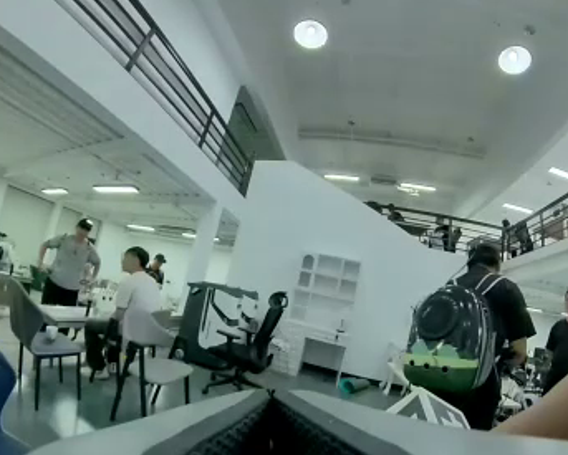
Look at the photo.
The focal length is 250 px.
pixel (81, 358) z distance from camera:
1.93 meters
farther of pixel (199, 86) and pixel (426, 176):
pixel (426, 176)
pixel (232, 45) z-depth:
4.31 meters
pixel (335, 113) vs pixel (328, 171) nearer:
pixel (335, 113)
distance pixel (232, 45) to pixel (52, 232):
6.50 meters
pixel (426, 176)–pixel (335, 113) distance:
3.79 meters
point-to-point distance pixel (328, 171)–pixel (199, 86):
6.33 meters
